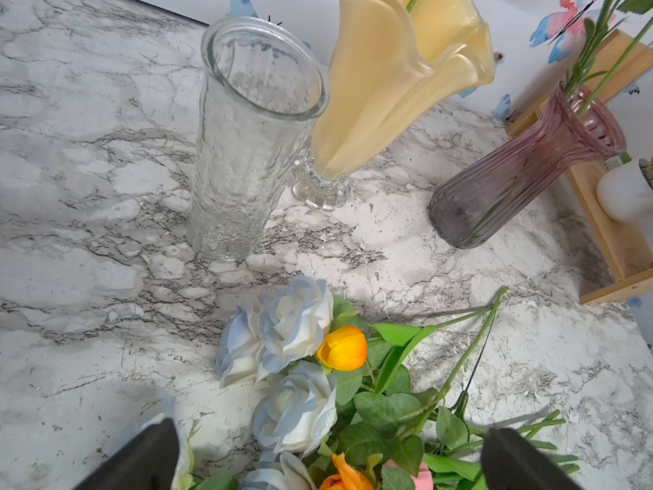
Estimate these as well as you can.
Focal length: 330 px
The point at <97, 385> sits 26.0 cm from the camera.
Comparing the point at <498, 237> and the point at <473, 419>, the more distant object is the point at <498, 237>.
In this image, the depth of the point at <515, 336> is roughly 46.8 cm.
